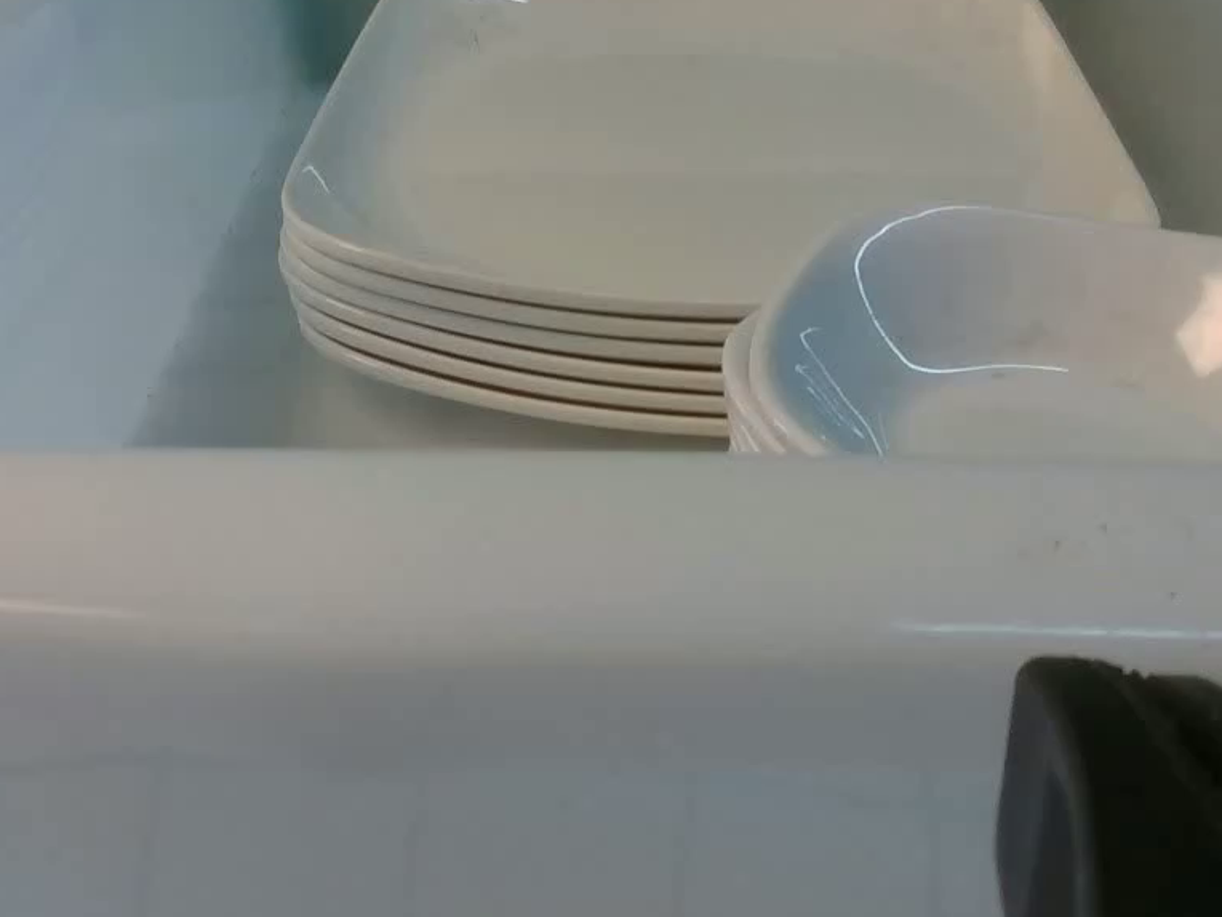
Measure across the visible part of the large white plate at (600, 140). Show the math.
Real size ~ 24.0 cm
Edge pixels: (308, 136), (1121, 146)
Size in pixels = sqrt((1121 - 308)**2 + (146 - 136)**2) = 813 px
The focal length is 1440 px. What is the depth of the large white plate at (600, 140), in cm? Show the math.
Depth = focal length * real size / size in pixels = 1440 * 24.0 / 813 = 42.5 cm
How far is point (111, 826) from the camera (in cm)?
15.7
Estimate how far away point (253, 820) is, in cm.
15.3
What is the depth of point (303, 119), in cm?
56.1
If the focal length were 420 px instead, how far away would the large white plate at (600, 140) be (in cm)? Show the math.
Depth = focal length * real size / size in pixels = 420 * 24.0 / 813 = 12.4 cm
